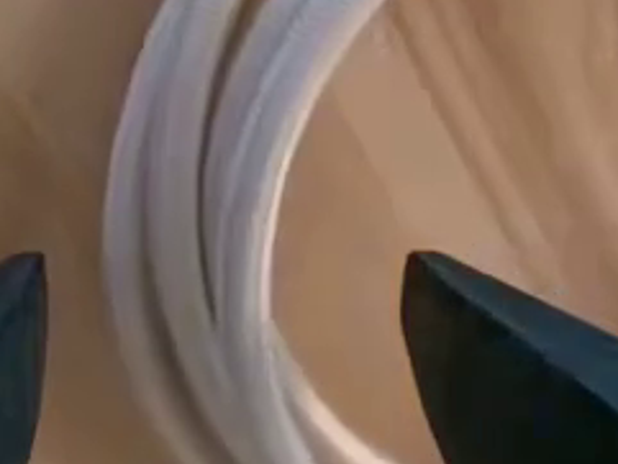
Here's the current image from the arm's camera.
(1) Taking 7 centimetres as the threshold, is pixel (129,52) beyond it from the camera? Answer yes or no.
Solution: Yes
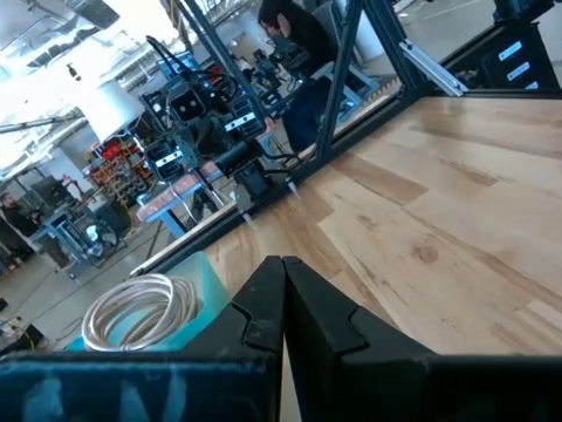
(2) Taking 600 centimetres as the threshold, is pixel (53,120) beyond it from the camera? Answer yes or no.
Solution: No
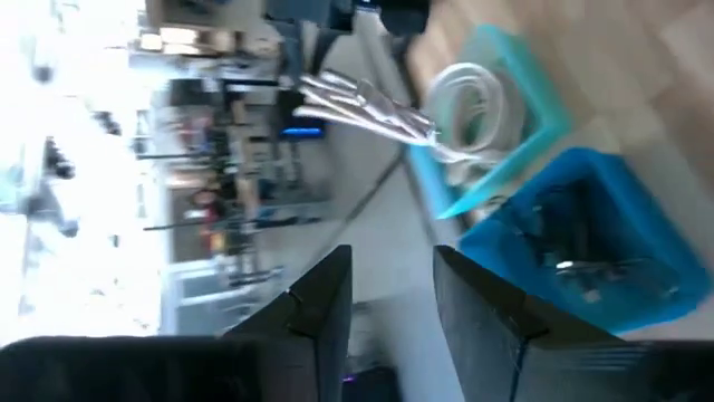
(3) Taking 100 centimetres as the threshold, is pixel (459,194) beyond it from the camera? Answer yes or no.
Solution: No
